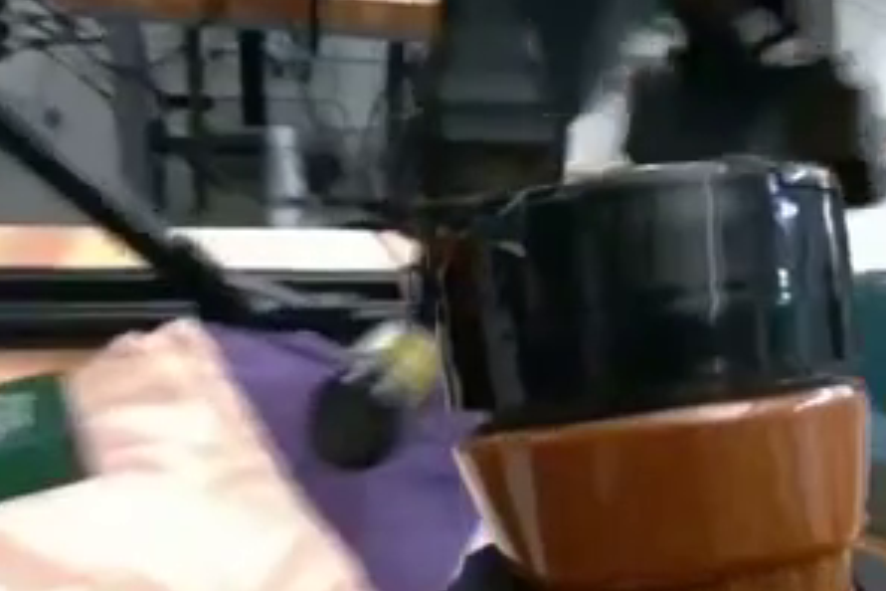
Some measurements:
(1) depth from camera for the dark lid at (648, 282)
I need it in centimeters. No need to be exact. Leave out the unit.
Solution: 8
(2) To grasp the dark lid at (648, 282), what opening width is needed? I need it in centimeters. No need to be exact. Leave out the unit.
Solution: 2
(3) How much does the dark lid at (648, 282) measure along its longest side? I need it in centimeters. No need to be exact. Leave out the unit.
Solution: 4
